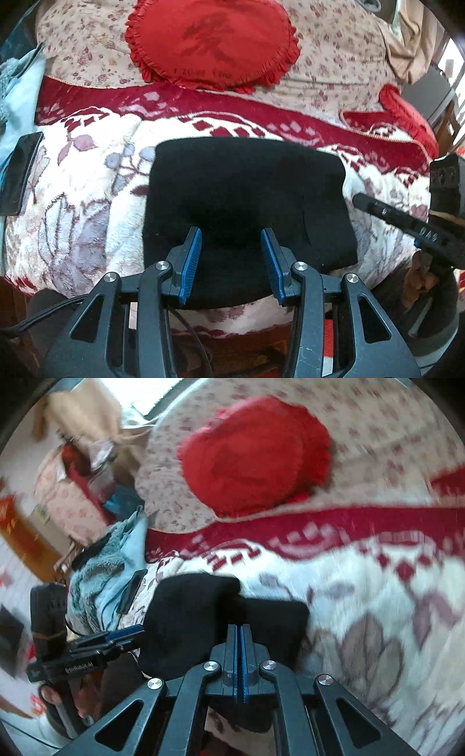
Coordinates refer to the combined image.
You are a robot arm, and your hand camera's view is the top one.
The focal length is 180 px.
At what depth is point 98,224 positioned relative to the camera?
0.146 metres

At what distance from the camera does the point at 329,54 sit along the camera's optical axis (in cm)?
42.3

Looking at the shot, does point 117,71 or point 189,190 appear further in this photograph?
point 117,71

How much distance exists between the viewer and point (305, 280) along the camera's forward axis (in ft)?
0.217

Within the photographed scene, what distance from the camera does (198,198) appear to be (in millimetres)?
144

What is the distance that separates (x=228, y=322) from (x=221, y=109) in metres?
0.311

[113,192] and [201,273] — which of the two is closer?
[201,273]

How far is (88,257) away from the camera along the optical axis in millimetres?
131

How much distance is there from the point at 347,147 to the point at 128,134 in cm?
41.6

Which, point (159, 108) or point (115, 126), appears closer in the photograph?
point (115, 126)

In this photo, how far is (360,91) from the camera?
479 millimetres

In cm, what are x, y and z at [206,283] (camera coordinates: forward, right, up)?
(12.1, -1.8, -7.0)

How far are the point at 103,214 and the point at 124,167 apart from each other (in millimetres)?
61

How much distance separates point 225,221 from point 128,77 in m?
0.493

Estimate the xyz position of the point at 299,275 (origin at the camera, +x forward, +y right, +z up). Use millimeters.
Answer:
(71, 32, -39)

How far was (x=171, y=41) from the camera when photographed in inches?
10.58

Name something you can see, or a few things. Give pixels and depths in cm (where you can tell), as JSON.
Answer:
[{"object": "round red frilled cushion", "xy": [212, 44], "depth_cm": 28.9}, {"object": "black pants", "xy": [247, 198]}, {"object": "dark phone", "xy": [21, 171]}, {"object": "red-and-white fleece blanket", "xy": [87, 186], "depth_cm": 15.9}]

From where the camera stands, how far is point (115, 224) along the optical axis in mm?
155
